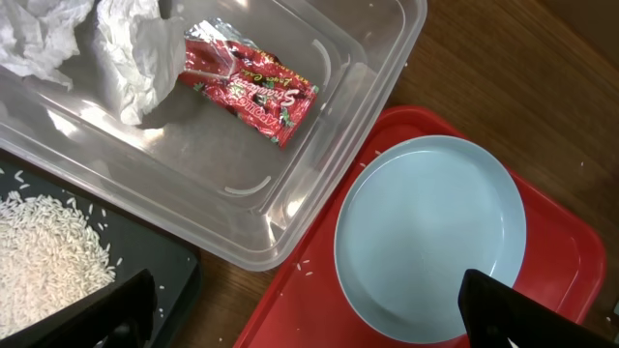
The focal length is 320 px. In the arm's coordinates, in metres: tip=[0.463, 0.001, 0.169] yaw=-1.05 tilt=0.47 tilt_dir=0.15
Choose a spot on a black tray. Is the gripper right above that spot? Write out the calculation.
Black tray: pixel (151, 250)
Going straight down, the gripper lands at: (282, 234)
Gap right in the image: about -0.096 m
Gap up in the image: about -0.033 m
Image right, in the arm's axes = (cos(yaw), sin(yaw)) = (cos(-1.05), sin(-1.05)) = (0.498, -0.867)
Image up, in the arm's axes = (-sin(yaw), cos(yaw)) = (0.867, 0.498)
Move = gap right * image right + gap up * image up = -0.096 * (0.498, -0.867) + (-0.033) * (0.867, 0.498) = (-0.076, 0.067) m
New position = tip + move = (0.463, 0.001) + (-0.076, 0.067) = (0.387, 0.068) m
Distance to move = sqrt((-0.076)^2 + 0.067^2) = 0.101 m
Lined up (within 0.02 m)? 0.101 >= 0.02, so no
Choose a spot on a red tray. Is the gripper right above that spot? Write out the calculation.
Red tray: pixel (304, 317)
Going straight down, the gripper lands at: (282, 234)
Gap right in the image: about 0.030 m
Gap up in the image: about -0.097 m
Image right, in the arm's axes = (cos(yaw), sin(yaw)) = (cos(-1.05), sin(-1.05)) = (0.498, -0.867)
Image up, in the arm's axes = (-sin(yaw), cos(yaw)) = (0.867, 0.498)
Move = gap right * image right + gap up * image up = 0.030 * (0.498, -0.867) + (-0.097) * (0.867, 0.498) = (-0.069, -0.074) m
New position = tip + move = (0.463, 0.001) + (-0.069, -0.074) = (0.394, -0.073) m
Distance to move = sqrt((-0.069)^2 + (-0.074)^2) = 0.101 m
Lined up (within 0.02 m)? 0.101 >= 0.02, so no
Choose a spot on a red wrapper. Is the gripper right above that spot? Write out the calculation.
Red wrapper: pixel (237, 73)
Going straight down, the gripper lands at: (282, 234)
Gap right in the image: about -0.028 m
Gap up in the image: about 0.105 m
Image right, in the arm's axes = (cos(yaw), sin(yaw)) = (cos(-1.05), sin(-1.05)) = (0.498, -0.867)
Image up, in the arm's axes = (-sin(yaw), cos(yaw)) = (0.867, 0.498)
Move = gap right * image right + gap up * image up = -0.028 * (0.498, -0.867) + 0.105 * (0.867, 0.498) = (0.077, 0.077) m
New position = tip + move = (0.463, 0.001) + (0.077, 0.077) = (0.540, 0.078) m
Distance to move = sqrt(0.077^2 + 0.077^2) = 0.109 m
Lined up (within 0.02 m)? 0.109 >= 0.02, so no
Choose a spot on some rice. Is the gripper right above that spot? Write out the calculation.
Rice: pixel (54, 259)
Going straight down, the gripper lands at: (282, 234)
Gap right in the image: about -0.167 m
Gap up in the image: about -0.037 m
Image right, in the arm's axes = (cos(yaw), sin(yaw)) = (cos(-1.05), sin(-1.05)) = (0.498, -0.867)
Image up, in the arm's axes = (-sin(yaw), cos(yaw)) = (0.867, 0.498)
Move = gap right * image right + gap up * image up = -0.167 * (0.498, -0.867) + (-0.037) * (0.867, 0.498) = (-0.115, 0.126) m
New position = tip + move = (0.463, 0.001) + (-0.115, 0.126) = (0.348, 0.127) m
Distance to move = sqrt((-0.115)^2 + 0.126^2) = 0.171 m
Lined up (within 0.02 m)? 0.171 >= 0.02, so no
